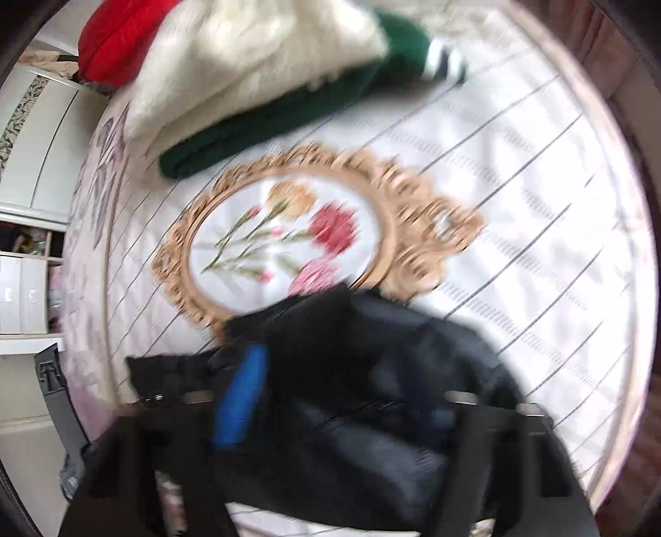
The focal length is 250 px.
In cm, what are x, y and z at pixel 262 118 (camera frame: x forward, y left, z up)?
(20.9, 6.5, 16.1)

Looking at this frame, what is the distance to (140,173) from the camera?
15.58 inches

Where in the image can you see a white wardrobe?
(37, 136)

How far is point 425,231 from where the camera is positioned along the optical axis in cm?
19.7

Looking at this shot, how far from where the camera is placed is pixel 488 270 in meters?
0.177

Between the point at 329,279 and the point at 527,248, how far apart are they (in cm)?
18.0

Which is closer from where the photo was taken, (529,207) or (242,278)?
(529,207)

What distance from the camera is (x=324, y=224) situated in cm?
22.9

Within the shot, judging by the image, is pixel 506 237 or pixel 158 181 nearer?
pixel 506 237

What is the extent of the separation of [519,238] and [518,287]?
41 mm

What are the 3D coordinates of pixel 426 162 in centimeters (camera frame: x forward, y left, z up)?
(19.5, -8.7, 10.5)

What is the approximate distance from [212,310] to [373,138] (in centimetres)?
25.8

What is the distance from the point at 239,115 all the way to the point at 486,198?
241mm

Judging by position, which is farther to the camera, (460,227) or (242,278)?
(242,278)

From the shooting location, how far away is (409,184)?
7.92 inches

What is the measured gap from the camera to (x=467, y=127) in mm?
178

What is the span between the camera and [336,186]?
0.225 metres

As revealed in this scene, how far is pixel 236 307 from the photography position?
266mm
